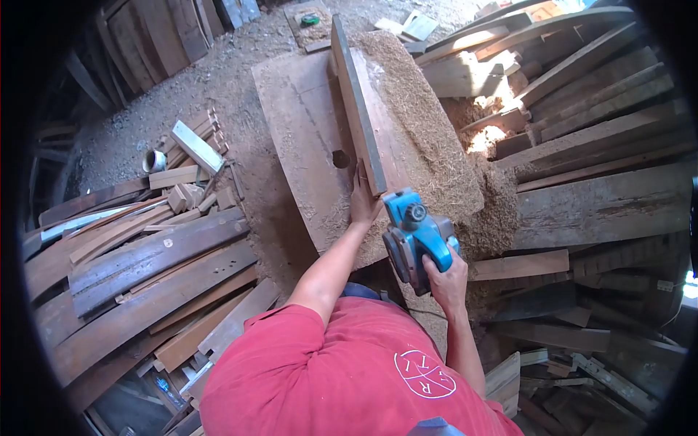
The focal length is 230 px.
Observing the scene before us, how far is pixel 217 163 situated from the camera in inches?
45.93

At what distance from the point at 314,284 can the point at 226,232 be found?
0.985 m

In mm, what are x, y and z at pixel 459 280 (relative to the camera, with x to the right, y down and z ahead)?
(177, 101, 390)

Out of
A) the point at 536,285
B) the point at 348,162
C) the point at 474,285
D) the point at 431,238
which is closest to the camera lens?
the point at 431,238

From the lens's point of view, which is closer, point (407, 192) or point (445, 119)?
point (407, 192)

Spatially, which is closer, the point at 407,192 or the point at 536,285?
the point at 407,192

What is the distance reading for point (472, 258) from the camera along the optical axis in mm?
1131

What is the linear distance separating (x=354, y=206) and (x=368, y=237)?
134 millimetres

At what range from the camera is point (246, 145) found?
1293 millimetres

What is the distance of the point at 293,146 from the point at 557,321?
177.5cm

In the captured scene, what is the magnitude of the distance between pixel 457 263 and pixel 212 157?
4.858ft

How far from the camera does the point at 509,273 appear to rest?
1025mm

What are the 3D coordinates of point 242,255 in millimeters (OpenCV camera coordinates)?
(-735, 171, 1188)

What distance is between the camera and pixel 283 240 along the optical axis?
4.509 feet

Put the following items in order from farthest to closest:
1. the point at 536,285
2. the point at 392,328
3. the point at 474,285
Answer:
1. the point at 474,285
2. the point at 536,285
3. the point at 392,328

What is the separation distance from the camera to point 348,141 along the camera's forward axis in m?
0.704

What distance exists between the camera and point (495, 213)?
38.13 inches

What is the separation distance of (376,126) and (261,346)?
0.718 meters

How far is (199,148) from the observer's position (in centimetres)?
112.5

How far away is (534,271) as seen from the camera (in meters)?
0.914

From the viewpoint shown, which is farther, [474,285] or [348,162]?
[474,285]

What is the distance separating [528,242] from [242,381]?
1180mm

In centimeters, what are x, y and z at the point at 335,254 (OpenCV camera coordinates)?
(-6.4, 5.8, 47.5)
